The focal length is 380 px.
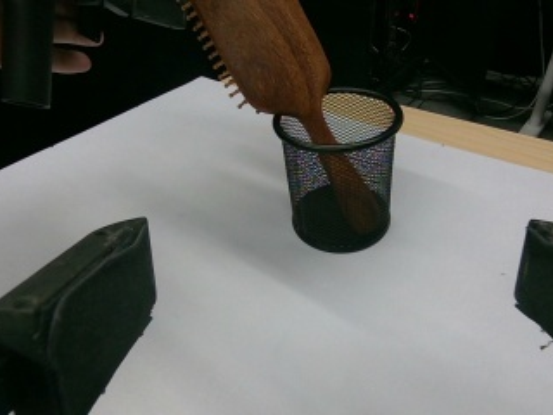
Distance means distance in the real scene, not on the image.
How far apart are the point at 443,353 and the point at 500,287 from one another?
0.068 metres

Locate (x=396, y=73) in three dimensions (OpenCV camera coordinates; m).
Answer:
(0.598, -0.666, 1.826)

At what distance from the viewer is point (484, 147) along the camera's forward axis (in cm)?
40.4

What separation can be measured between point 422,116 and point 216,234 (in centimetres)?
31.1

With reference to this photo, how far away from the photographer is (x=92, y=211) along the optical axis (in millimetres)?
372

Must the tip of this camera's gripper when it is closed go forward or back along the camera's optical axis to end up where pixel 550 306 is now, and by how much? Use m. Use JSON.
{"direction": "back", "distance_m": 0.036}

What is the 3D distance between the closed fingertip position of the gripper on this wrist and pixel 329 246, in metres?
0.182

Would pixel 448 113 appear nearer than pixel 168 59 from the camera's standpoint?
No

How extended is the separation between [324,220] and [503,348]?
0.139 meters

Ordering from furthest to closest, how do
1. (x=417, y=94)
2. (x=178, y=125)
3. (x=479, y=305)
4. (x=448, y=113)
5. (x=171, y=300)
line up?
(x=417, y=94) > (x=448, y=113) > (x=178, y=125) > (x=171, y=300) > (x=479, y=305)

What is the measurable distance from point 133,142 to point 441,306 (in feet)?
1.269

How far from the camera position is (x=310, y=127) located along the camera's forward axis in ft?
0.884

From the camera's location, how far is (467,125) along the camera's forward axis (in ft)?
1.457

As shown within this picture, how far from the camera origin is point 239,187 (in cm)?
37.2

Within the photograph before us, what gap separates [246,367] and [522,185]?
279mm

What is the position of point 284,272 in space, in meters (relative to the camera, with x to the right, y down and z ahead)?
(0.006, 0.049, 0.284)

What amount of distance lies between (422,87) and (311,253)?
1.875 m

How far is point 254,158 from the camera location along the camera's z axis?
40.8 cm

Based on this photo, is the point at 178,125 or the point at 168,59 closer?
the point at 178,125

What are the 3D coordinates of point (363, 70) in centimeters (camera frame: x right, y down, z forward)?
(37.2, -58.4, 157.2)

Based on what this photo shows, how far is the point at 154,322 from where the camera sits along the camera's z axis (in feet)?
0.871

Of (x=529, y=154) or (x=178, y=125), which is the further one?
(x=178, y=125)

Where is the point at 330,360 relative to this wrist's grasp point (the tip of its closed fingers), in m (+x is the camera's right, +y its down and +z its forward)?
(0.017, 0.087, 0.115)

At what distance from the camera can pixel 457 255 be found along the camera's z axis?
27.3cm

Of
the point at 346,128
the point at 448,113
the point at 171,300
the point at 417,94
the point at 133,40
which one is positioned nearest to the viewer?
the point at 171,300

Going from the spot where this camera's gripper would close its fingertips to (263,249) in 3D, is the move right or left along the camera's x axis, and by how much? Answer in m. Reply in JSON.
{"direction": "left", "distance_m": 0.026}

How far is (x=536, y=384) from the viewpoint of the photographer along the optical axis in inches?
7.79
